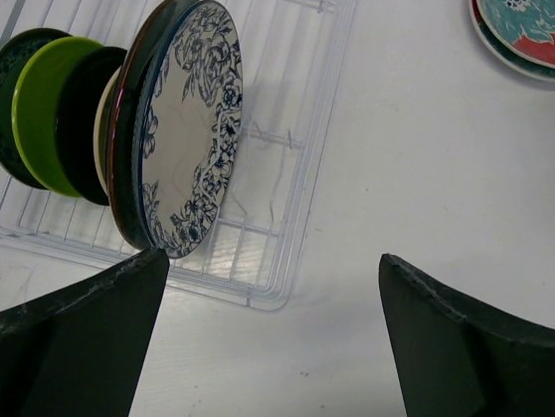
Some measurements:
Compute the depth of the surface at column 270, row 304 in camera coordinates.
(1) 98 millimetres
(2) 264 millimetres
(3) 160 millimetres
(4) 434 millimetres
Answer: (4)
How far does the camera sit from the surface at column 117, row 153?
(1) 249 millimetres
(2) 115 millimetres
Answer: (1)
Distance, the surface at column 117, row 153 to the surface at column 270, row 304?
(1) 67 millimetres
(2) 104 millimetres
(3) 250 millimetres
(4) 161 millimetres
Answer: (3)
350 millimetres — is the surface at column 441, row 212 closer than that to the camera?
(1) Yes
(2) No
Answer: (2)
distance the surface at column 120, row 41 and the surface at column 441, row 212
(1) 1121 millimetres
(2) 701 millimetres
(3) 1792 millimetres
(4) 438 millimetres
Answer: (4)
